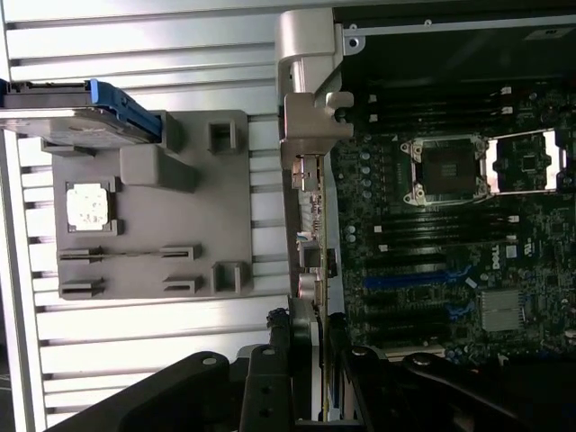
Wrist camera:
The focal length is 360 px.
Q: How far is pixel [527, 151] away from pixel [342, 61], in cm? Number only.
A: 27.4
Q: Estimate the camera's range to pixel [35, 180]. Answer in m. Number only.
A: 0.398
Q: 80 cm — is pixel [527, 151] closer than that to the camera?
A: Yes.
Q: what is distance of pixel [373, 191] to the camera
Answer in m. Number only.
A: 0.384
